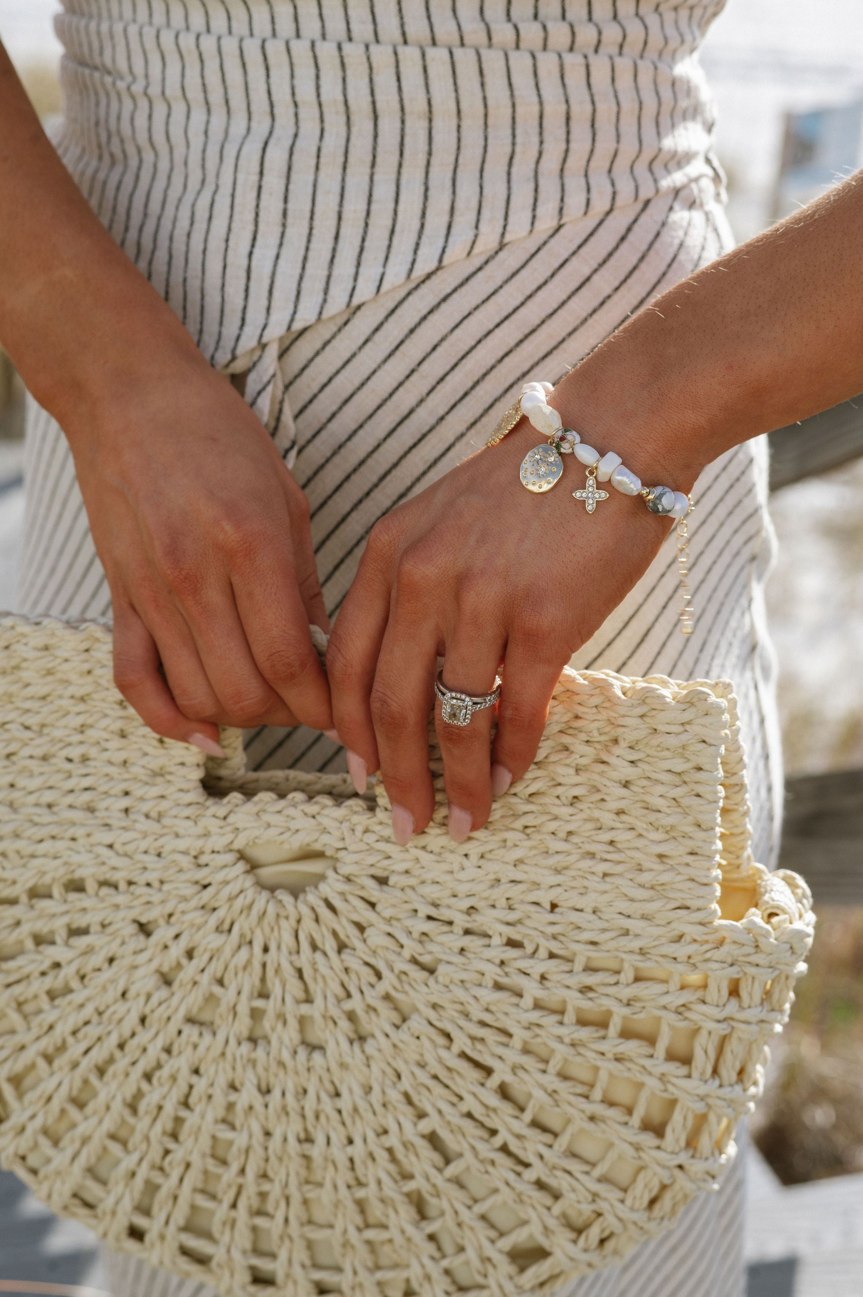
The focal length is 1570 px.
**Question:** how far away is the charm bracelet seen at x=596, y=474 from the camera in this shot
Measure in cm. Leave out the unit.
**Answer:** 41.6

